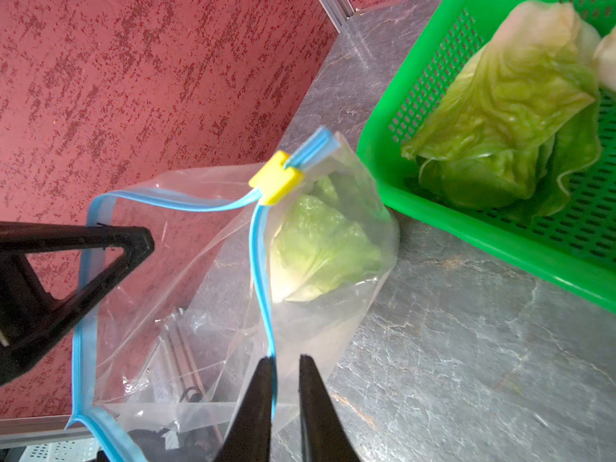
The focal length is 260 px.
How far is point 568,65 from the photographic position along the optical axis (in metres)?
0.189

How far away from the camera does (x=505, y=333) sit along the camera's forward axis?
0.774 ft

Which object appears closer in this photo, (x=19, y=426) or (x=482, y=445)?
(x=482, y=445)

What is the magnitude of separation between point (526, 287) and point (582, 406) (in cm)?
7.8

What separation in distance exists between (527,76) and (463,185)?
77 millimetres

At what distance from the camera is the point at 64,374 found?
484mm

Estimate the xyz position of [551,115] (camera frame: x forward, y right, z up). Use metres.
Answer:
(0.175, 0.148, 0.066)

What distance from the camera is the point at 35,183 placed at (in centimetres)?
35.5

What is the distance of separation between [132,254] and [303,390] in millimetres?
120

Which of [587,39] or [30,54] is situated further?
[30,54]

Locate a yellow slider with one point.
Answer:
(275,178)

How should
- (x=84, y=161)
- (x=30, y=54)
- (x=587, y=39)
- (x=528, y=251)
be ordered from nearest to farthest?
1. (x=528, y=251)
2. (x=587, y=39)
3. (x=30, y=54)
4. (x=84, y=161)

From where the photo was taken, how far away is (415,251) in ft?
0.989

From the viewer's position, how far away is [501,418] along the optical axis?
8.66 inches

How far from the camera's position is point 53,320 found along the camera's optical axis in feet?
0.377

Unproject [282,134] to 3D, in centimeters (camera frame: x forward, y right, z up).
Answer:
(60.3, -6.1, 21.1)

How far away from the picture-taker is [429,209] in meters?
0.205

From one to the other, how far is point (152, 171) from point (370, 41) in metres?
0.455
